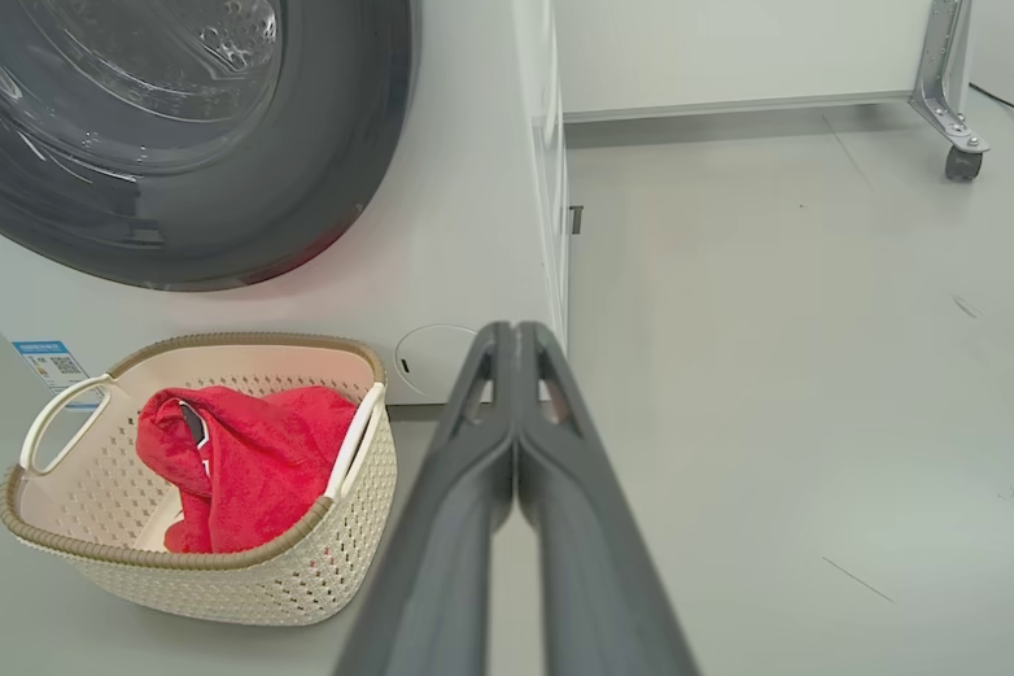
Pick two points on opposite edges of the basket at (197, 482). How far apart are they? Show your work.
Real span ≈ 24.2 cm
Edge pixels: (188, 615), (208, 335)
Apparent span = √((208 − 188)² + (615 − 335)²) = 281 px
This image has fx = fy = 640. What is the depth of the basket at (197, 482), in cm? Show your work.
Distance from the camera = focal length × real span / apparent span = 640 × 24.2 / 281 = 55.1 cm
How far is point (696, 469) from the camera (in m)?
0.574
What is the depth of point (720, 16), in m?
0.938
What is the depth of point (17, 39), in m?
0.499
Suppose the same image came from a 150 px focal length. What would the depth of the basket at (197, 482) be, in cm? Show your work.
Distance from the camera = focal length × real span / apparent span = 150 × 24.2 / 281 = 12.9 cm
